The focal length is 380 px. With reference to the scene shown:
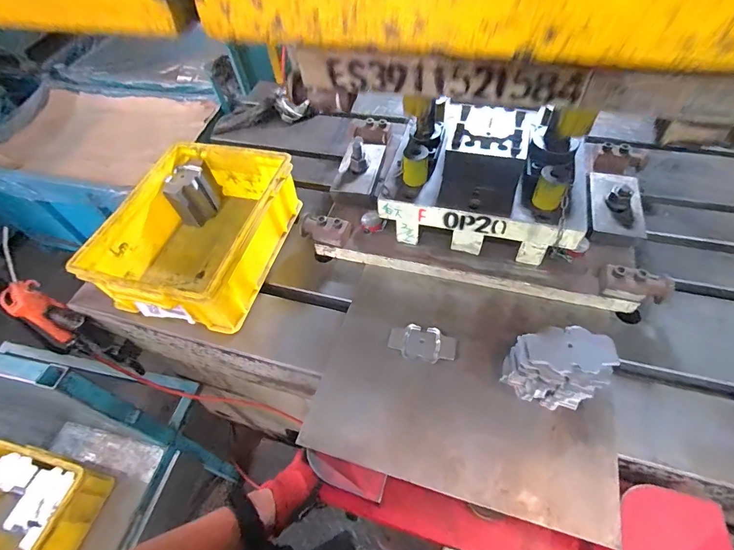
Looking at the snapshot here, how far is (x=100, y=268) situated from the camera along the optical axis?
715mm

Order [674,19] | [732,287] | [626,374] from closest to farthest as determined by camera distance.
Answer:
[674,19] < [626,374] < [732,287]

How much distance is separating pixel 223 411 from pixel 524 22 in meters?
1.666

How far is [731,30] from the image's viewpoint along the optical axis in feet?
0.606

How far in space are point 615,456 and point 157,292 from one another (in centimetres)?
70.6

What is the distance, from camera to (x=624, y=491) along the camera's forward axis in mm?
500

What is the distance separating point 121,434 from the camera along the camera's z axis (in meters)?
1.189

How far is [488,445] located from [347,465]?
7.85 inches

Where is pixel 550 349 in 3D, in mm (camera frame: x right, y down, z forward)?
(243, 99, 508)

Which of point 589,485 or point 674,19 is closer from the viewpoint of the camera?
point 674,19

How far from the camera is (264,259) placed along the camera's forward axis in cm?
74.2

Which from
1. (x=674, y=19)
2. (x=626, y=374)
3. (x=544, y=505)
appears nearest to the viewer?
(x=674, y=19)

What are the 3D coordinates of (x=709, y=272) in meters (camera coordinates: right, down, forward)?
(0.586, -0.005, 0.653)

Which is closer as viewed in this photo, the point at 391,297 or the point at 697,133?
the point at 697,133

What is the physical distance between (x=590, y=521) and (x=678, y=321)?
1.175 ft

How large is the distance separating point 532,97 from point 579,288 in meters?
0.365

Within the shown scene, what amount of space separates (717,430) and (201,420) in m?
1.810

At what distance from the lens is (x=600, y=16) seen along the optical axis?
0.195 m

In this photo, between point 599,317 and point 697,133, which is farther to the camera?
point 599,317

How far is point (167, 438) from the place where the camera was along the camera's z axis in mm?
1112

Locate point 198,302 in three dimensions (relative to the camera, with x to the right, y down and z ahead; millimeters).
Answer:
(-257, 42, 589)

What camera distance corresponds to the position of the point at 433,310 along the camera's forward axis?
0.656 metres

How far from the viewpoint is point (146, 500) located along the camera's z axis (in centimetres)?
105.1
